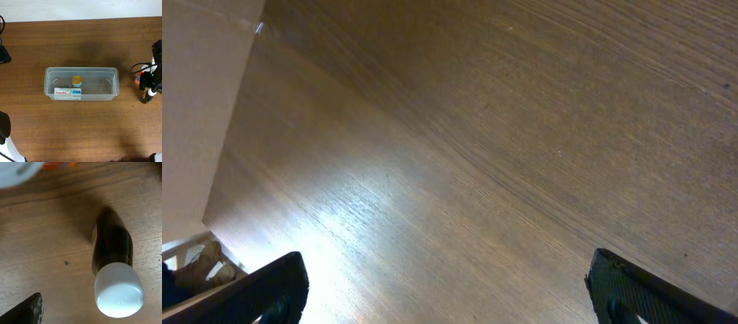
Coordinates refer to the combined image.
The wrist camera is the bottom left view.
I'm aiming for the dark bottle seen at (113, 248): left or right from here? Reply in plain English.
To grasp the dark bottle seen at (113, 248), the jaws have to slide right.
how far is the dark bottle seen at (113, 248) in front of gripper along the direction its pointing
Use centimetres. Reply in plain English.
The fingertips would come level with the dark bottle seen at (113, 248) after a forward move of 3.2 cm.
